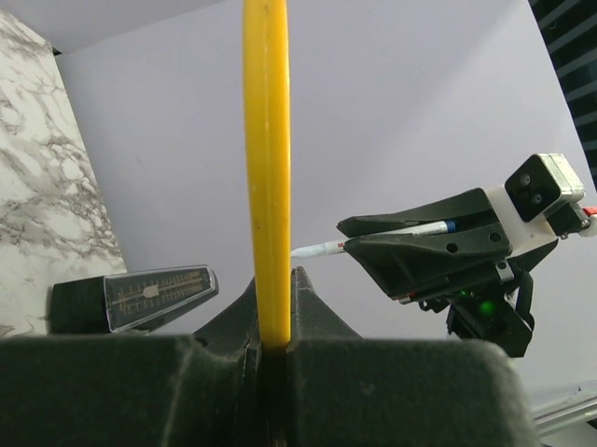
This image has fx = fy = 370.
How far back from the lens is the point at (133, 193)? Round it. Answer: ~75 cm
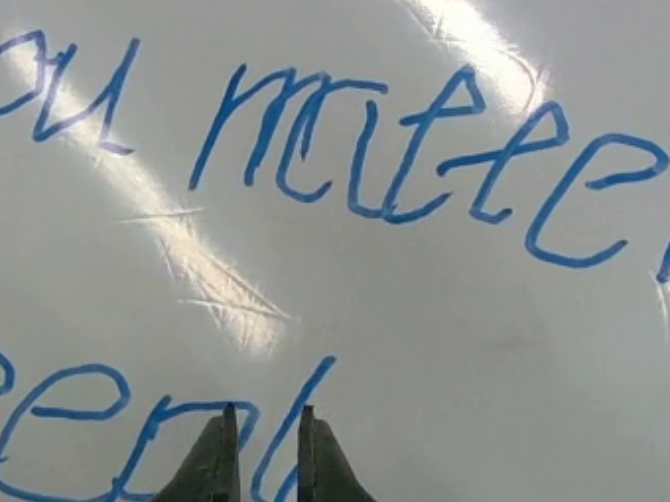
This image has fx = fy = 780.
How far back from the lens is the point at (239, 154)? Round it. Answer: ~20 cm
